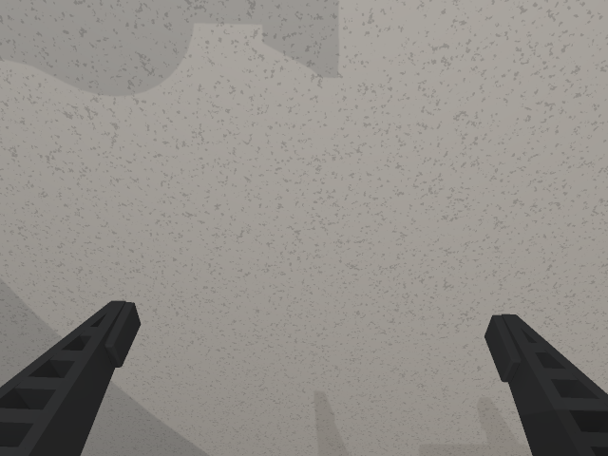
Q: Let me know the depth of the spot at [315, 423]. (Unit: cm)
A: about 34.7 cm
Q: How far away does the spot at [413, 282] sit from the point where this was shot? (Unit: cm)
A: about 25.1 cm
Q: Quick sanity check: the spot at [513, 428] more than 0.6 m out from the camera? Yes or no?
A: no
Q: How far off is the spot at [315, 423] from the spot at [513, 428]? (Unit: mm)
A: about 156 mm
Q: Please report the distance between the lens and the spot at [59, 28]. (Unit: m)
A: about 0.175 m
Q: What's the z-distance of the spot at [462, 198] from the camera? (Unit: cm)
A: about 21.6 cm
